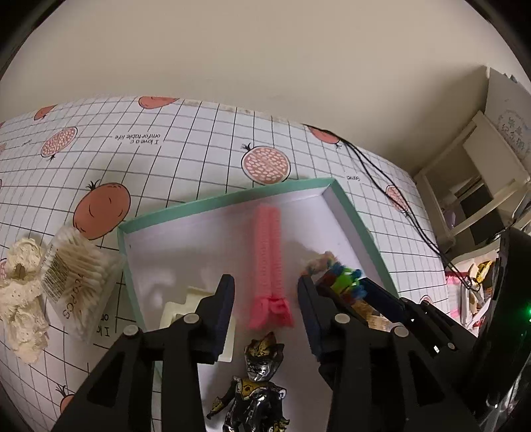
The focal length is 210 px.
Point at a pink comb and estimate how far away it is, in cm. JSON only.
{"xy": [269, 263], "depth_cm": 16.0}
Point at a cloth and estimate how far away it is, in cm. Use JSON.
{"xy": [199, 140], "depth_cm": 23.2}
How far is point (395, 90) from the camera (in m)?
0.278
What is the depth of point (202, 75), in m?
0.270
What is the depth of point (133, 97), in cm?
23.4
